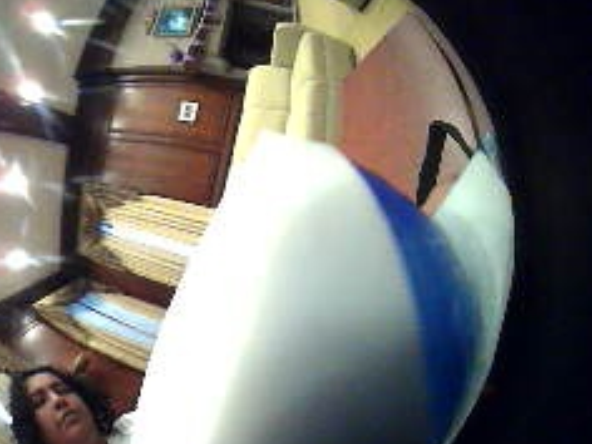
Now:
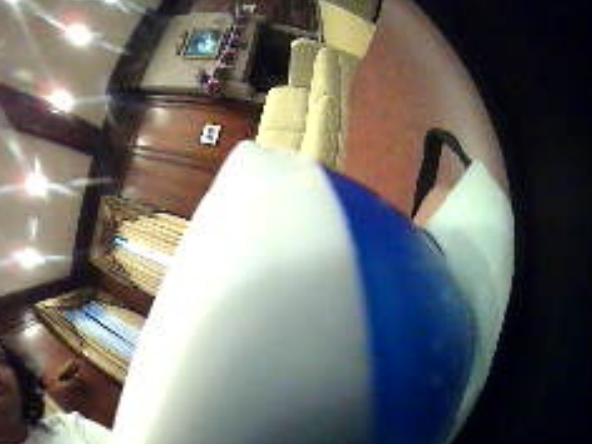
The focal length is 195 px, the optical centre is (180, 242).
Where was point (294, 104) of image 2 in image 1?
[278, 83]
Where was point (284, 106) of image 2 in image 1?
[267, 85]
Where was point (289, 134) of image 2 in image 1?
[274, 113]
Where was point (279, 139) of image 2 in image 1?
[264, 117]
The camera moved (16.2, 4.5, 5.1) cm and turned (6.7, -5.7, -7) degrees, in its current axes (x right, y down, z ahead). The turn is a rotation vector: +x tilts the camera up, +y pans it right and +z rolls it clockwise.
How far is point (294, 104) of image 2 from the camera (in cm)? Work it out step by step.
Same point in image 1: (278, 83)
Lens distortion: too large to triangulate
Depth by eye ≈ 117.8 cm
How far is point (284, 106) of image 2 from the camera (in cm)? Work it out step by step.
Same point in image 1: (267, 85)
Lens distortion: too large to triangulate
Depth by eye ≈ 122.7 cm
